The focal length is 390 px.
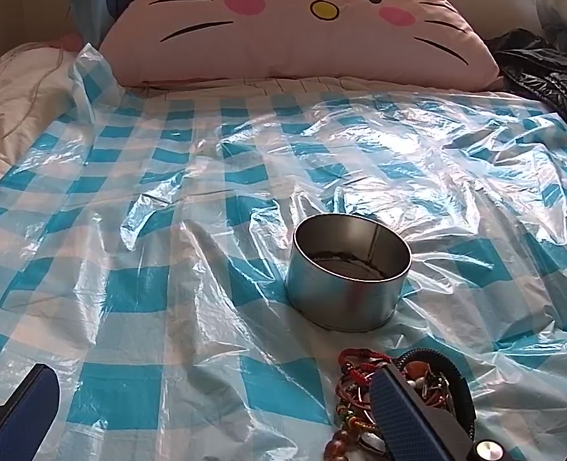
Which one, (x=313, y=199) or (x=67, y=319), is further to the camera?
(x=313, y=199)

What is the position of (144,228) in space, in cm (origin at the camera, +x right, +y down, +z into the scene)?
(-14.1, -0.3, 37.8)

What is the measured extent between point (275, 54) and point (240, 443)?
911mm

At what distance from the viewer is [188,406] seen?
210 mm

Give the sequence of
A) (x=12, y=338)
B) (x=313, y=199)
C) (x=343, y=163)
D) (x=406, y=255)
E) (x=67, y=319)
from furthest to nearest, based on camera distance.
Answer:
(x=343, y=163) → (x=313, y=199) → (x=406, y=255) → (x=67, y=319) → (x=12, y=338)

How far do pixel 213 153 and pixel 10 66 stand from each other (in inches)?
21.40

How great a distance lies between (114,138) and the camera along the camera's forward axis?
0.625 metres

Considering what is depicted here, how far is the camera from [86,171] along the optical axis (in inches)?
19.74

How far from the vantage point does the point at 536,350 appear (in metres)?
0.253

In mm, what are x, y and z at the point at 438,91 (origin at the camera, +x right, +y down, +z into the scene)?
(416, -360, 908)

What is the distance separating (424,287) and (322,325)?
0.109m

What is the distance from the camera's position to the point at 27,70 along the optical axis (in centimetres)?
64.4

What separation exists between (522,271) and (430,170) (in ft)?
0.737

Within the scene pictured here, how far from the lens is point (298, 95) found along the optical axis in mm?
861

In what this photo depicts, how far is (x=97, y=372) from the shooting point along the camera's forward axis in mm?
223

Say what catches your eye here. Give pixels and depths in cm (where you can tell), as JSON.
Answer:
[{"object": "round metal tin", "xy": [350, 280]}, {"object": "blue-checked plastic sheet", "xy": [153, 291], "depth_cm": 30.5}, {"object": "large pink cat-face pillow", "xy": [296, 22], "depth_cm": 86.4}]

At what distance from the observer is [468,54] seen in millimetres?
908

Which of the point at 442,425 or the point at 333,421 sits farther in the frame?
the point at 333,421
